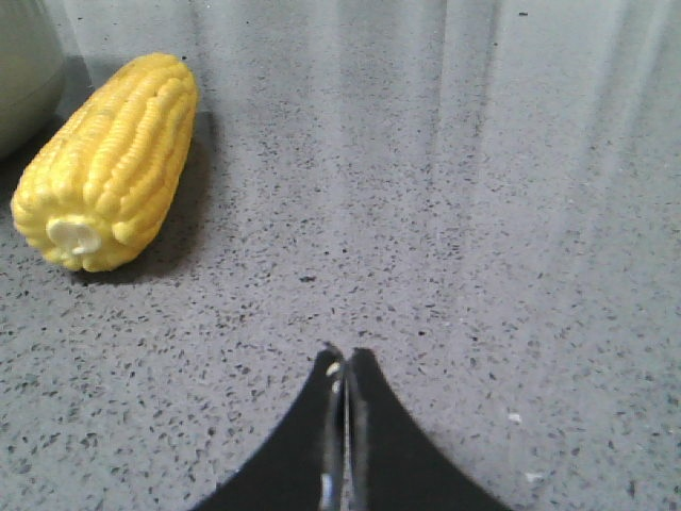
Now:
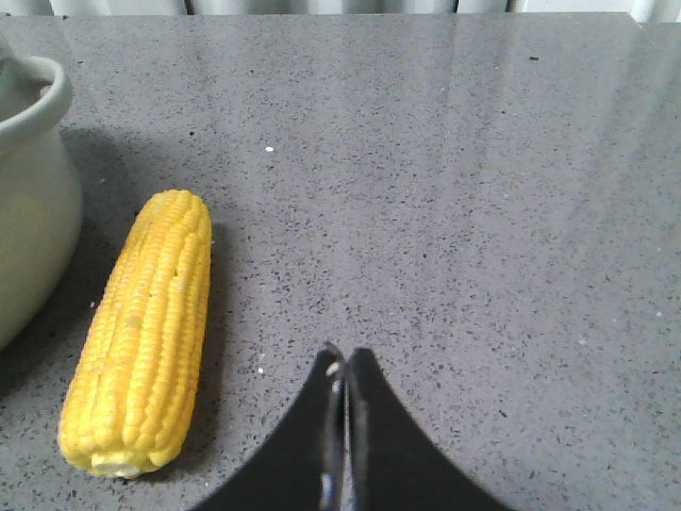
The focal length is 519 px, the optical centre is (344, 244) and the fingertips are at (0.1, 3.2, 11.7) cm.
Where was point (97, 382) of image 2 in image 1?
[61, 146]
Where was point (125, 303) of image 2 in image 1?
[98, 104]
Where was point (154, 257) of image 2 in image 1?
[134, 80]
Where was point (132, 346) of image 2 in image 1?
[103, 127]
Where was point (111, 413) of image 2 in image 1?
[72, 166]
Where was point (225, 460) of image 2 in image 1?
[199, 268]
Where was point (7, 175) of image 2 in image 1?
out of view
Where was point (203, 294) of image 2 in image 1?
[184, 128]
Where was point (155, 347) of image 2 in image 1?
[128, 132]
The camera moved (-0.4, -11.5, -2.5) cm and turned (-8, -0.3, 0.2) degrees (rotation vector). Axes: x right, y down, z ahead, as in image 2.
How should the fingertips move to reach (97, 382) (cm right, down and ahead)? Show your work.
In image 1: (61, 146)
Lens distortion: small
Without the rotation = (61, 146) rotated by (8, 0.3, -0.2) degrees = (54, 70)
Parallax in y = 70 - 382 = -312 px
Pixels from centre = 70 - 244 = -174 px
Depth = (focal length * move down - pixels from centre * move ahead) / parallax = (519 * (-11.5) - (-174) * (-2.5)) / (-312) = (-5968.5 - 435) / (-312) = -6403.5 / (-312) = 20.5 cm
Right of the camera ~ -9.6 cm
Down from the camera ~ 5.4 cm
Offset = (right, down, depth) - fingertips = (-9.6, 5.4, 20.5) - (0.1, 3.2, 11.7) = (-9.7, 2.2, 8.8) cm
Between the fingers? no
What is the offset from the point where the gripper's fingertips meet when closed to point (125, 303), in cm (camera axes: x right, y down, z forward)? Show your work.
In image 1: (98, 104)
Lens distortion: small
Without the rotation = (98, 104) rotated by (8, 0.3, -0.2) degrees = (89, 24)
Parallax in y = 24 - 303 = -279 px
Pixels from centre = 24 - 244 = -220 px
Depth = (focal length * move down - pixels from centre * move ahead) / parallax = (519 * (-11.5) - (-220) * (-2.5)) / (-279) = (-5968.5 - 550) / (-279) = -6518.5 / (-279) = 23.4 cm
Right of the camera = (x - centre x) * depth / focal length = (125 - 344) * 23.4 / 519 = -9.9 cm
Down from the camera = (y - centre y) * depth / focal length = (303 - 244) * 23.4 / 519 = 2.7 cm
Offset = (right, down, depth) - fingertips = (-9.9, 2.7, 23.4) - (0.1, 3.2, 11.7) = (-10.0, -0.5, 11.7) cm
Between the fingers? no
